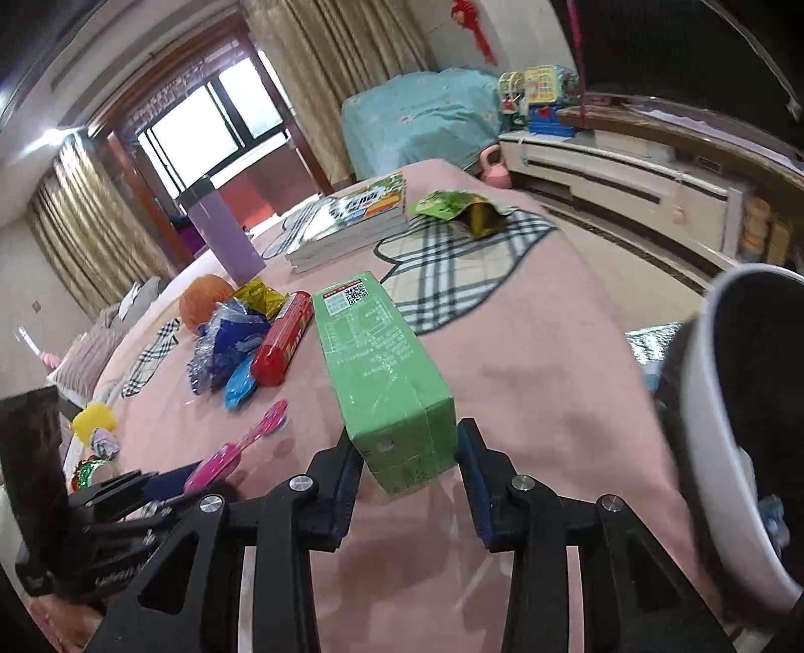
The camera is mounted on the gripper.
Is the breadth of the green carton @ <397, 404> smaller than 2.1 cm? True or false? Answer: false
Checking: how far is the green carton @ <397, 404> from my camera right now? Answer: 8.8 cm
